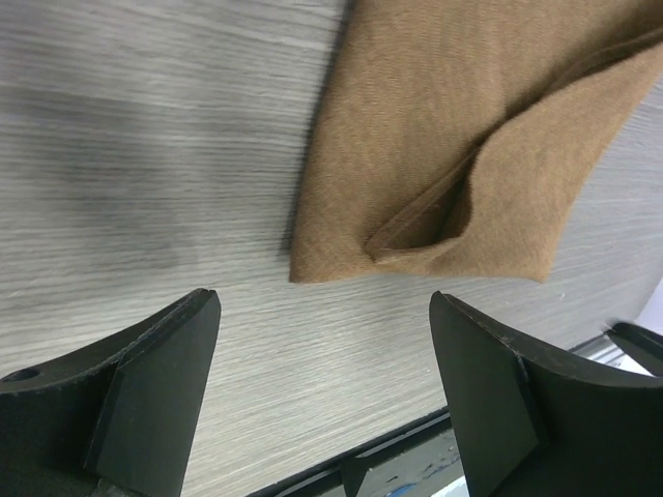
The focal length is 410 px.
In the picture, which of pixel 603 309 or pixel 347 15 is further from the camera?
pixel 603 309

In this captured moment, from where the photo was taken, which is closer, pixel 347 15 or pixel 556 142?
pixel 347 15

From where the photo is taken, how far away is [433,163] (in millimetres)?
206

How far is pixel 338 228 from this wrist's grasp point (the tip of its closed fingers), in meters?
0.045

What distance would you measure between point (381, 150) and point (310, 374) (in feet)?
0.439

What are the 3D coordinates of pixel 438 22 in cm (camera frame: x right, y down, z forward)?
(4.6, -10.0, 17.6)

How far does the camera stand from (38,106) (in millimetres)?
113

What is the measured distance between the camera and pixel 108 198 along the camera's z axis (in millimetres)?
134

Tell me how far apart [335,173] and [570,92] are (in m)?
0.163

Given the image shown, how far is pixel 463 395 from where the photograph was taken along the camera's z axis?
0.114 metres

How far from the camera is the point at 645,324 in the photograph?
2.175 feet

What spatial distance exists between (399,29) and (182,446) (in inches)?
6.59

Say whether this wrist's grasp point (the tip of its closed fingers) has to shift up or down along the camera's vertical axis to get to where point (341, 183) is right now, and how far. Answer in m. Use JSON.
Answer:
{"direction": "up", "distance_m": 0.047}

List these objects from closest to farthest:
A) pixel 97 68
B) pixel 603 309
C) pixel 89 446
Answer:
1. pixel 89 446
2. pixel 97 68
3. pixel 603 309

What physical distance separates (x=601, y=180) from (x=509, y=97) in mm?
175

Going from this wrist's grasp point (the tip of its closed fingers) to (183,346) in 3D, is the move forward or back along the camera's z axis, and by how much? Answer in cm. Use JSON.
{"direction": "back", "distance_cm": 3.6}

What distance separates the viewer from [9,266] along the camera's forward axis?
0.416ft

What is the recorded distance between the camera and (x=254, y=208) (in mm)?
167

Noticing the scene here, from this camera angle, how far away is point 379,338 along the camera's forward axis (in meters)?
0.260

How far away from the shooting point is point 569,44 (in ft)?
0.769

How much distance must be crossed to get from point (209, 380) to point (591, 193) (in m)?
0.332

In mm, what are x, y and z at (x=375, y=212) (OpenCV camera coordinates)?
(20, -18, 194)

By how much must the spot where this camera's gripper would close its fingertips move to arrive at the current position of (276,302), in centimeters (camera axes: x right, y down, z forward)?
(-2.4, 0.7, 4.8)

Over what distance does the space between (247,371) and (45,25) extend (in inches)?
6.31

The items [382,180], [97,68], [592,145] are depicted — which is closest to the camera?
[97,68]

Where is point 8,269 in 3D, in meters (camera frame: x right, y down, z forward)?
(-0.102, 0.006, 0.127)

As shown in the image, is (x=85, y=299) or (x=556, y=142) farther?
(x=556, y=142)
